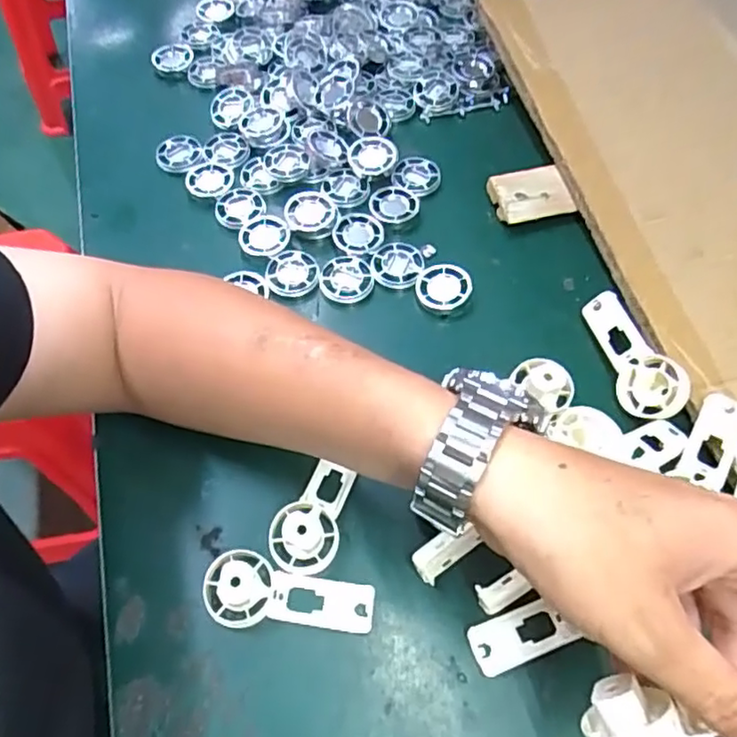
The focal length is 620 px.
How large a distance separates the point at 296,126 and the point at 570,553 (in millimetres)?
425

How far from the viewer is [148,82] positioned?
22.85 inches

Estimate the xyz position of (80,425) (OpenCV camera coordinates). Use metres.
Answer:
(-0.333, 0.065, 0.696)

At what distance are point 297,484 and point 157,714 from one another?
13.9cm

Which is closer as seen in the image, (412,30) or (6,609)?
(6,609)

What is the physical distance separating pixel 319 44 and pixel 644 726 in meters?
0.551

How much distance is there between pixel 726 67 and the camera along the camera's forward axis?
554mm

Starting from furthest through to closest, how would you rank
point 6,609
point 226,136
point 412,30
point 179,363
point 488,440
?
1. point 412,30
2. point 226,136
3. point 179,363
4. point 6,609
5. point 488,440

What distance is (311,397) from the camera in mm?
277

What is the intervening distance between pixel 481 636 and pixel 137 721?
18.5cm

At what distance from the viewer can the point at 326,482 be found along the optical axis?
38.3 centimetres

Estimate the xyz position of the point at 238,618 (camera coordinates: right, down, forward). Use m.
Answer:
(-0.071, 0.135, 0.334)

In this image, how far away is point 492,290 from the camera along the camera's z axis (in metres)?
0.454

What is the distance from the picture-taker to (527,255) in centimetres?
47.1

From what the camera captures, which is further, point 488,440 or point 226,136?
point 226,136

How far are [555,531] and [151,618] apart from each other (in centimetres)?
23.9

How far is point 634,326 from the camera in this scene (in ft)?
1.360

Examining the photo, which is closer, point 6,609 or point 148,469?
point 6,609

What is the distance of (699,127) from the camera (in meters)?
0.513

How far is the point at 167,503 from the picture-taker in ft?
1.230

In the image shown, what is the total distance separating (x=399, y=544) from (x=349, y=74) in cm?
39.9

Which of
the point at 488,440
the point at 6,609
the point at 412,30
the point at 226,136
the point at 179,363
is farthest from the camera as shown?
the point at 412,30

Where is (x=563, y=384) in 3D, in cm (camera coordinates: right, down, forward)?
(12.2, 1.0, 39.6)
